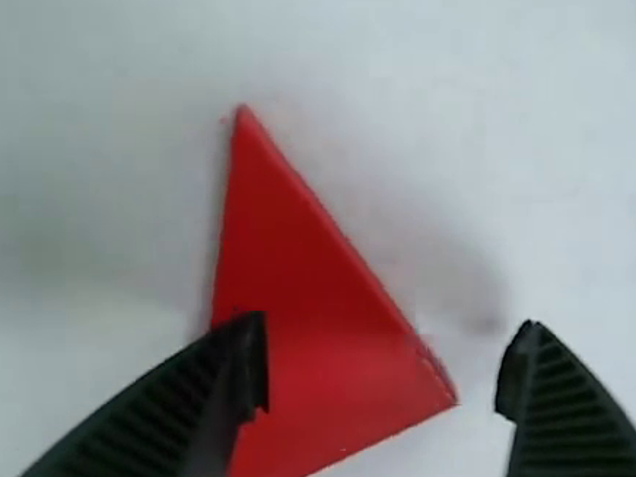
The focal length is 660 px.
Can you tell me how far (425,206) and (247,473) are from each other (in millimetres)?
78

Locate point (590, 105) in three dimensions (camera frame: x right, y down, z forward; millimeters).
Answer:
(48, -23, 118)

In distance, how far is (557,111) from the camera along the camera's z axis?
0.390 ft

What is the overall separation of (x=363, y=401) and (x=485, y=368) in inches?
1.08

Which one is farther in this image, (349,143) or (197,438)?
(349,143)

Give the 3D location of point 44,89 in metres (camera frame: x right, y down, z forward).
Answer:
(-0.050, -0.027, 0.118)

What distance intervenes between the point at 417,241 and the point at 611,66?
46 millimetres

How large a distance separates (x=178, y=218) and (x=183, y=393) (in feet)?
0.124

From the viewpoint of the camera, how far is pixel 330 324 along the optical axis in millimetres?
137

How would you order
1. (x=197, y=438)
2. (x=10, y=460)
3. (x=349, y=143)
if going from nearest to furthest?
(x=197, y=438)
(x=349, y=143)
(x=10, y=460)

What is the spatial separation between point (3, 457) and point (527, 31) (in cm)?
15.2

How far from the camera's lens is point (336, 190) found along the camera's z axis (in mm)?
126

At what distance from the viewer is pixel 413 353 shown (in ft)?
0.460

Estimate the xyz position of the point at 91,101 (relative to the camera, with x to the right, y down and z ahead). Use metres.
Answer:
(-0.041, -0.025, 0.118)

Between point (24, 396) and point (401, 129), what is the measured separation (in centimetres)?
10.6

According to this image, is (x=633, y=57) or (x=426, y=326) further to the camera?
(x=426, y=326)

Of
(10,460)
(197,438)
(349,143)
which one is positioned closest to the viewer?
(197,438)

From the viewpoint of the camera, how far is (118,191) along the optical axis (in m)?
0.126

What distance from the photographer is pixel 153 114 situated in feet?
0.390

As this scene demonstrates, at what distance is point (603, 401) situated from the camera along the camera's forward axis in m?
0.100

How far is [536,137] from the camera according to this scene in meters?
0.121

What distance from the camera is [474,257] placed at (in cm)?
13.3
